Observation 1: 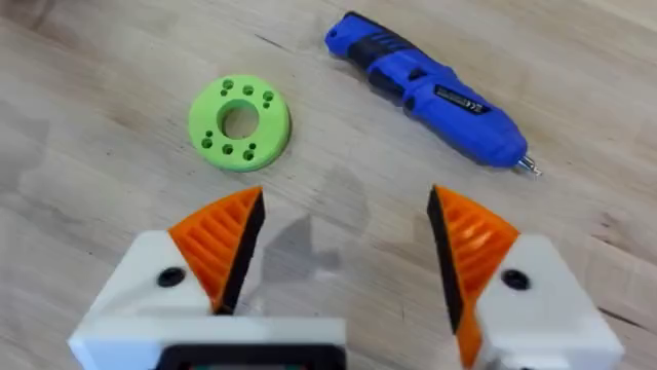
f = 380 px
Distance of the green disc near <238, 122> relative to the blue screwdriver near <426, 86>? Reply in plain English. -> A straight line from the blue screwdriver near <426, 86> to the green disc near <238, 122> would be 0.174 m long.
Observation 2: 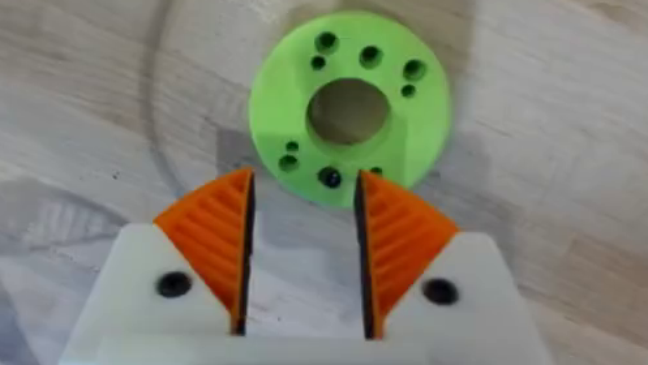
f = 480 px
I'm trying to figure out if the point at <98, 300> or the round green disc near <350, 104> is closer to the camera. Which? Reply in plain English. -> The nearer to the camera, of the point at <98, 300> and the round green disc near <350, 104>, is the point at <98, 300>.
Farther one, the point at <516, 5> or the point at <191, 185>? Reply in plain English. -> Between the point at <516, 5> and the point at <191, 185>, the one lying at greater depth is the point at <191, 185>.
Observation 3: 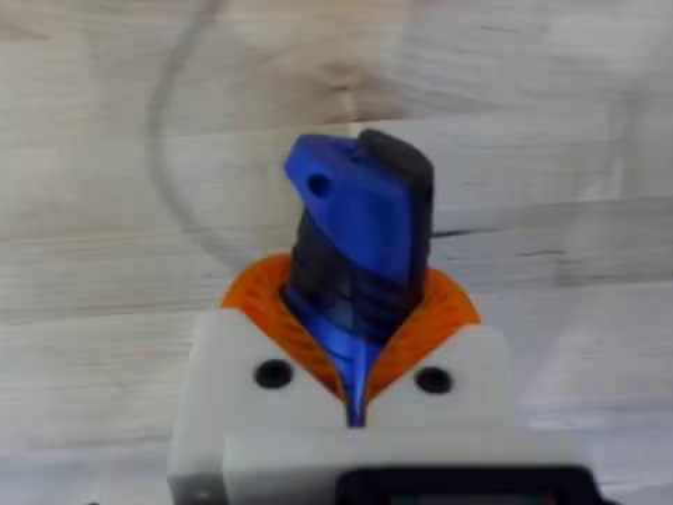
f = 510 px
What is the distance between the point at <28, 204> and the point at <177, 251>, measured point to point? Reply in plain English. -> The point at <28, 204> and the point at <177, 251> sit about 0.075 m from each other.
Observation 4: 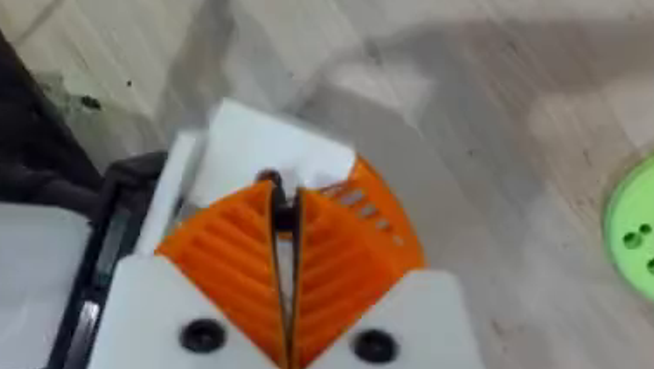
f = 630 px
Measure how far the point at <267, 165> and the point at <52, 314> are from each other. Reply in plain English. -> The real-world distance between the point at <267, 165> and the point at <52, 314> is approximately 0.091 m.
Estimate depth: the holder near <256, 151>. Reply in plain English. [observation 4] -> Seen from the camera, the holder near <256, 151> lies at a depth of 0.218 m.
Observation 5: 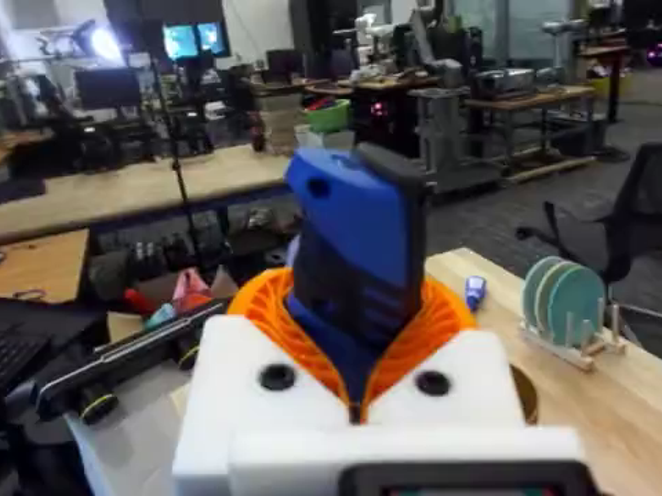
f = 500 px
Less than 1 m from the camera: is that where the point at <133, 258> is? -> no
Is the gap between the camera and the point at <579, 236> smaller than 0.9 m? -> no
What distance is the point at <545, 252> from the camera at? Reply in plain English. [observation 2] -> The depth of the point at <545, 252> is 0.259 m.
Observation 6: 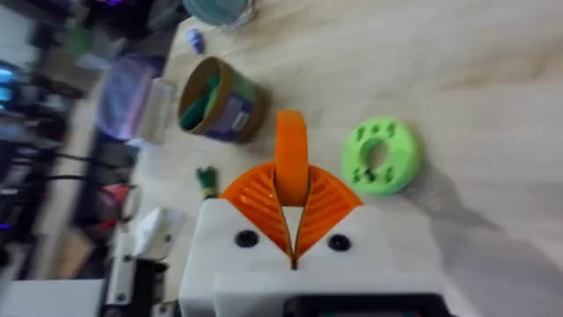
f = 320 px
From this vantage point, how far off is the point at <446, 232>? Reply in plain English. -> The range from the camera to the point at <446, 232> is 0.290 m.
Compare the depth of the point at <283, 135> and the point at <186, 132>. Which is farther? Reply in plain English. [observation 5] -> Measured from the camera, the farther of the point at <283, 135> and the point at <186, 132> is the point at <186, 132>.
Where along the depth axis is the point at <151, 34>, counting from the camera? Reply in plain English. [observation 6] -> Looking through the camera, the point at <151, 34> is about 3.815 m away.
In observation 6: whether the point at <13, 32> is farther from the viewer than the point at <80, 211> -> yes
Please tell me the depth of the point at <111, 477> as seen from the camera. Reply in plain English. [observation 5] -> The distance from the camera to the point at <111, 477> is 0.285 m.
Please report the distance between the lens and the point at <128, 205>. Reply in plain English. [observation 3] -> The camera is separated from the point at <128, 205> by 0.256 m.
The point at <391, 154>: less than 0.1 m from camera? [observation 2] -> no
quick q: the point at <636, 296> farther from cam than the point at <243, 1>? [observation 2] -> yes
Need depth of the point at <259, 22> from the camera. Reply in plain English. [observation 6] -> Measured from the camera, the point at <259, 22> is 0.644 m away.
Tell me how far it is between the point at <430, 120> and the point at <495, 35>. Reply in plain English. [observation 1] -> The actual distance between the point at <430, 120> and the point at <495, 35> is close to 0.130 m.
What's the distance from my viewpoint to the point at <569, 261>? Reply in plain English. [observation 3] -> From the lens, the point at <569, 261> is about 0.267 m away.
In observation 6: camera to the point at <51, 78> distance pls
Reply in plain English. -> From the lens, the point at <51, 78> is about 1.992 m away.
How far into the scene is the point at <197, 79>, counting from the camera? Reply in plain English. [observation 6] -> The estimated depth of the point at <197, 79> from the camera is 0.568 m.
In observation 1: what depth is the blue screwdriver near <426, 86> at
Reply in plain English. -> The distance between the lens and the blue screwdriver near <426, 86> is 0.325 m.
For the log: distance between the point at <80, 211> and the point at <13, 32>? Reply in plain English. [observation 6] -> The real-world distance between the point at <80, 211> and the point at <13, 32> is approximately 3.854 m.
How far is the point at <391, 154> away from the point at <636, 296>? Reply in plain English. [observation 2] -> Measured point to point, the point at <391, 154> and the point at <636, 296> are 0.164 m apart.
